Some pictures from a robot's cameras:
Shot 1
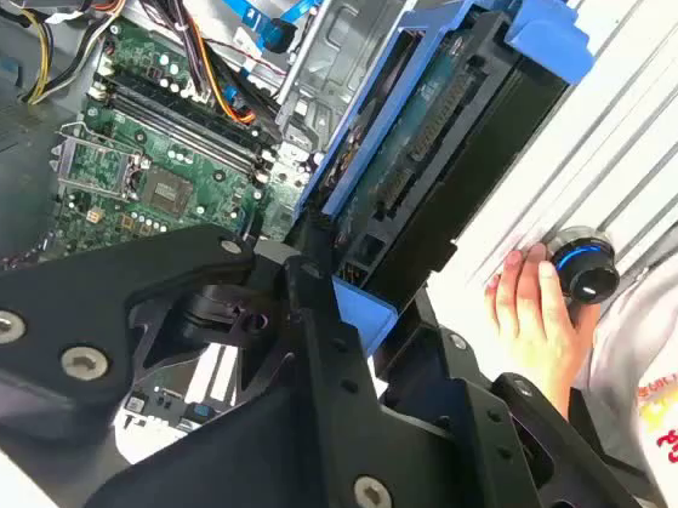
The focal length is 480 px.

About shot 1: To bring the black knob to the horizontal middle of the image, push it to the left.
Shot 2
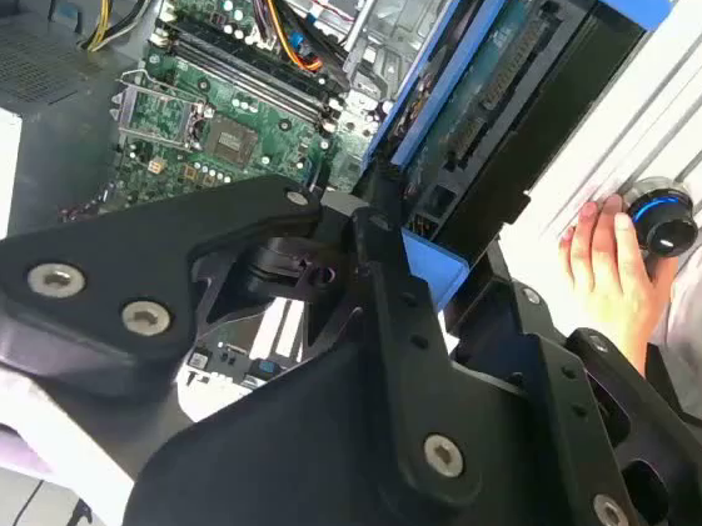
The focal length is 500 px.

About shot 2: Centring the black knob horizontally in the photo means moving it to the left.
